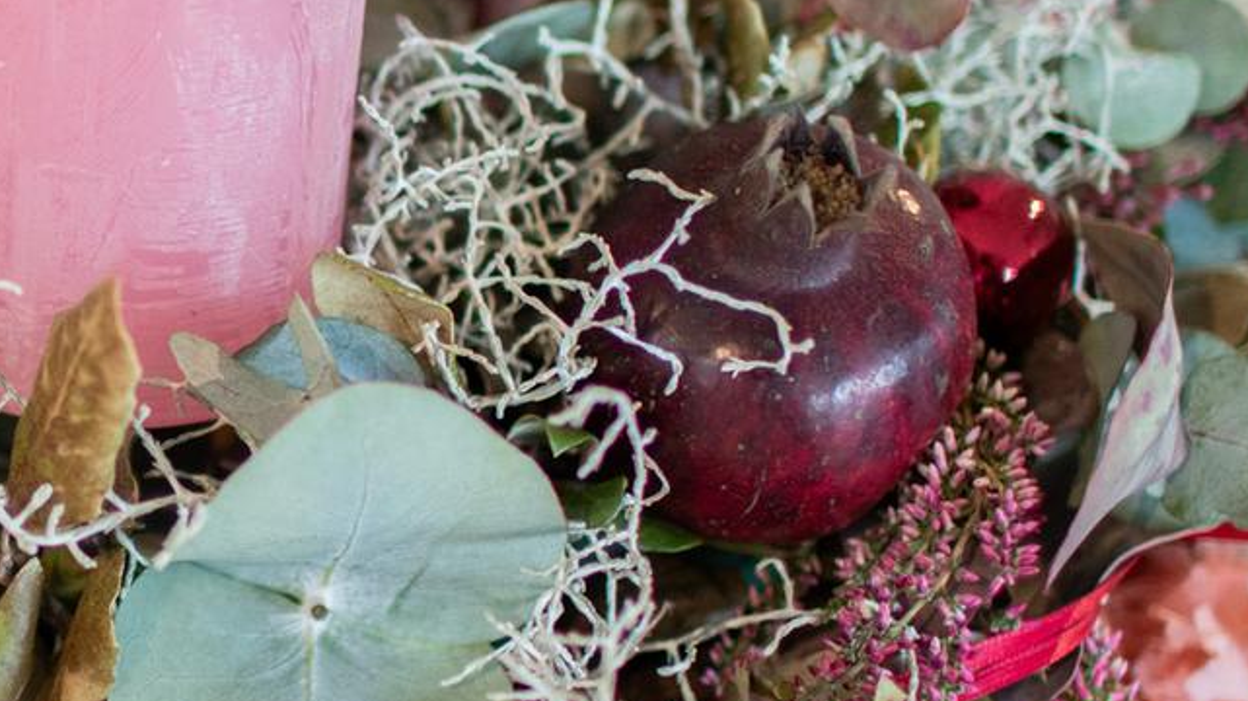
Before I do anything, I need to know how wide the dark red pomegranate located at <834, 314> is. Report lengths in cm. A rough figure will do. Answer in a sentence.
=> The dark red pomegranate located at <834, 314> has a width of 5 cm.
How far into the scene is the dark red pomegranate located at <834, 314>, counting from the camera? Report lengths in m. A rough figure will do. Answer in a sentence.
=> The camera sees the dark red pomegranate located at <834, 314> at a depth of 0.55 m.
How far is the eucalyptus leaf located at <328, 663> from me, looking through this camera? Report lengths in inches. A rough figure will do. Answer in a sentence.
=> The camera is separated from the eucalyptus leaf located at <328, 663> by 21 in.
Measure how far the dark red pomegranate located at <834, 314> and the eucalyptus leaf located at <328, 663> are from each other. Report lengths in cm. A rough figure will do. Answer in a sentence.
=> From the dark red pomegranate located at <834, 314> to the eucalyptus leaf located at <328, 663> it is 8 cm.
